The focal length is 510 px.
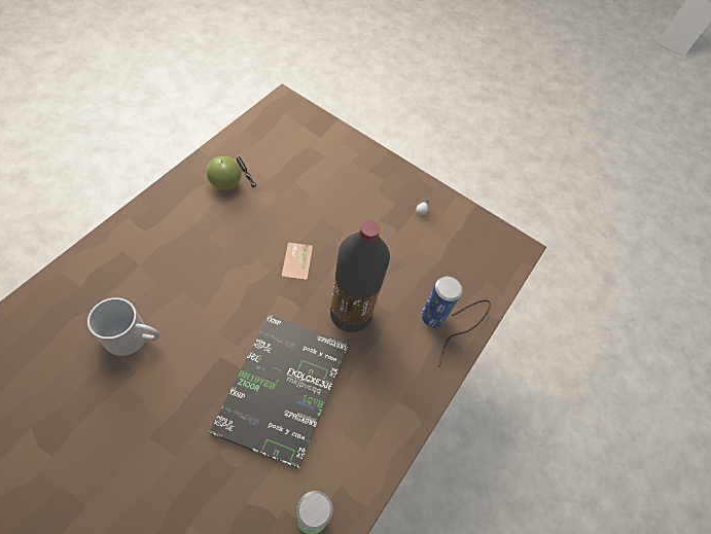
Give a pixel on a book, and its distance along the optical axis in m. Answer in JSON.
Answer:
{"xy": [280, 391], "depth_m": 0.955}

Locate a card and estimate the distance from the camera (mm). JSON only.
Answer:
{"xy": [297, 260], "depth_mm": 1113}

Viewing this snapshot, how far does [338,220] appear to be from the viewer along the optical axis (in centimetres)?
117.8

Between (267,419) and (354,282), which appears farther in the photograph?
(267,419)

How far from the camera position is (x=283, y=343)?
3.290ft

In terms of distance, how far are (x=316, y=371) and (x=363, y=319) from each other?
5.33 inches

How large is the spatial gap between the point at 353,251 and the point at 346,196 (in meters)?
0.415

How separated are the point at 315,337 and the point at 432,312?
0.782ft

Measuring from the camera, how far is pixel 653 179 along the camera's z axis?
2272mm

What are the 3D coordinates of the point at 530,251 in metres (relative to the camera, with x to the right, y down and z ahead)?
(0.412, -0.036, 1.192)

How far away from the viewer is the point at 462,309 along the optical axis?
109.2cm

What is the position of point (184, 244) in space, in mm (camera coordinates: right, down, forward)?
(-363, -48, 1105)

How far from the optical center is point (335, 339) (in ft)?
3.341

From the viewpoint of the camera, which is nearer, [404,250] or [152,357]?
[152,357]

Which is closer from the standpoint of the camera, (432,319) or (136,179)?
(432,319)

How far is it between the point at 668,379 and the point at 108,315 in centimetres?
179.9

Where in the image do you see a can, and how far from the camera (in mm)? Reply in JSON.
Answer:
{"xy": [441, 301], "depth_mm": 965}

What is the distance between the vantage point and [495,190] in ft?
7.008

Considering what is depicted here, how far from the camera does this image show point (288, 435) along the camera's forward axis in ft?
3.005

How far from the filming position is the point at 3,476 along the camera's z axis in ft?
2.794
